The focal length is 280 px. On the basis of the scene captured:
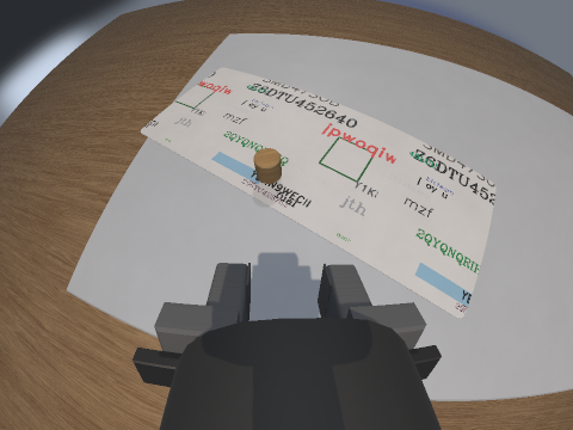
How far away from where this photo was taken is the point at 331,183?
13.67 inches

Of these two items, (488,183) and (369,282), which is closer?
(369,282)

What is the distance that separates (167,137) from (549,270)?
0.63 meters

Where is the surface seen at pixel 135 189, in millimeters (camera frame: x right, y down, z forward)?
(-218, -38, 355)

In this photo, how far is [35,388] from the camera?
2.827 ft

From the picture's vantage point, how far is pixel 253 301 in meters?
0.28

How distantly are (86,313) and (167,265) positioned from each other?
131.9 cm

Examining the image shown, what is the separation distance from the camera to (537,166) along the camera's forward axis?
36.2 cm

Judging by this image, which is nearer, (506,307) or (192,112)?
(506,307)

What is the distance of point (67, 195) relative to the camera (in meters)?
1.53

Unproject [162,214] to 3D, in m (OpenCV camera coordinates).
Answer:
(-0.160, -0.001, 0.333)

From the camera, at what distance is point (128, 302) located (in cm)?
27.3

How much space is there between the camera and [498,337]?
0.778ft

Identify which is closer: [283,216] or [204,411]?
[204,411]

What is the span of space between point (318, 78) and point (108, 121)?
2.20m

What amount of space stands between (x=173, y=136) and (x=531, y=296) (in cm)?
58.1

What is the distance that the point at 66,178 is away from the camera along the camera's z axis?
63.39 inches
